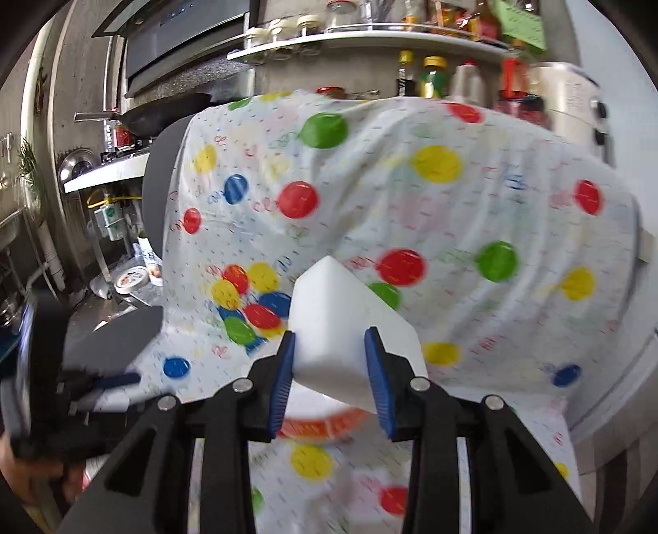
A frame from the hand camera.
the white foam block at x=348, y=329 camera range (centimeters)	11.8
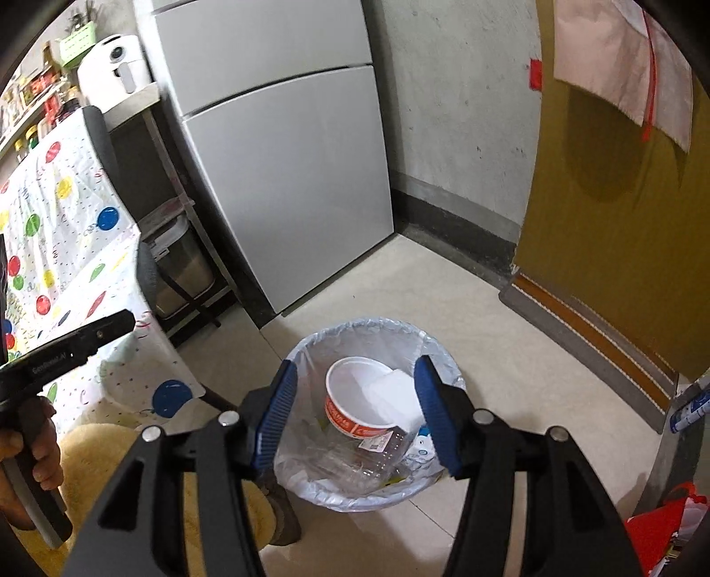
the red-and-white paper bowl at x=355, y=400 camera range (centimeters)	41.5
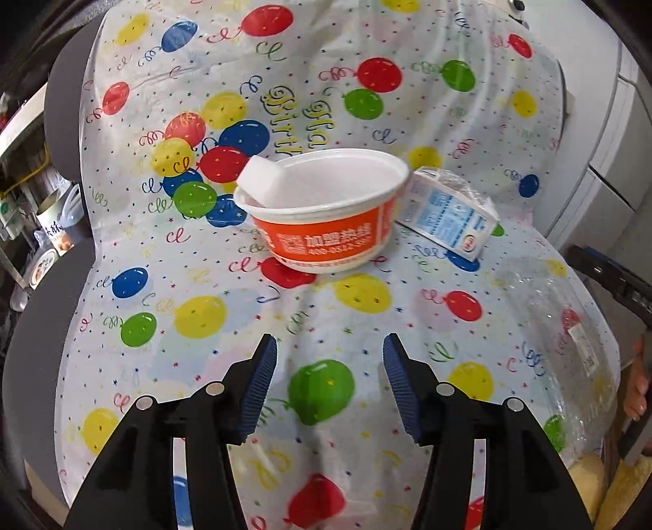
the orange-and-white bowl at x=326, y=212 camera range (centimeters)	15.0
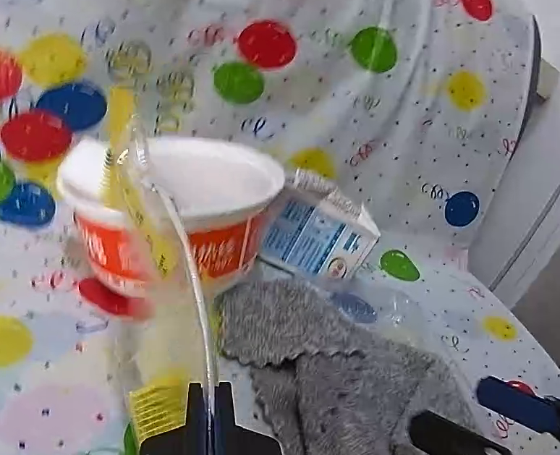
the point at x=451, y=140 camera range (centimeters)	44.4
